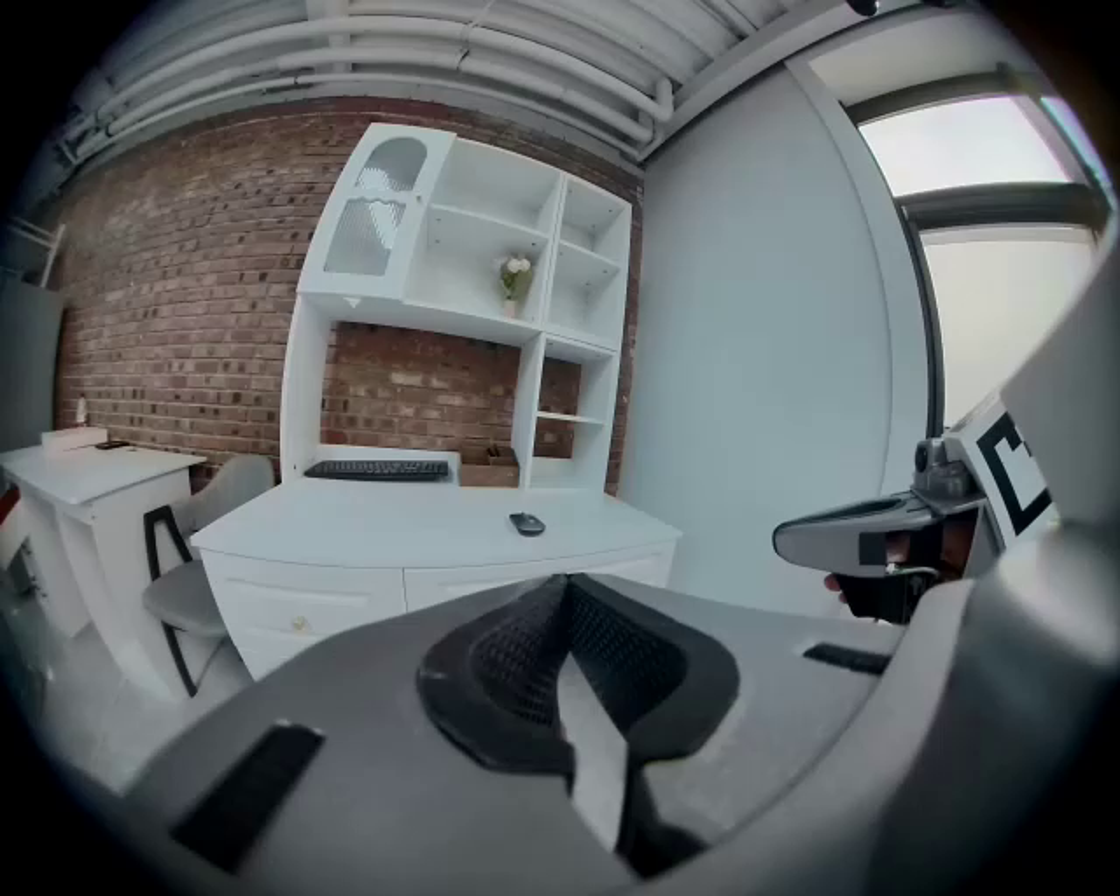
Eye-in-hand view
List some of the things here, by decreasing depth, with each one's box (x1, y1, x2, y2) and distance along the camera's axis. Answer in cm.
1. brown wooden box: [460, 446, 520, 488]; 83.3 cm
2. black keyboard: [304, 460, 450, 481]; 65.0 cm
3. black computer mouse: [509, 513, 546, 537]; 52.2 cm

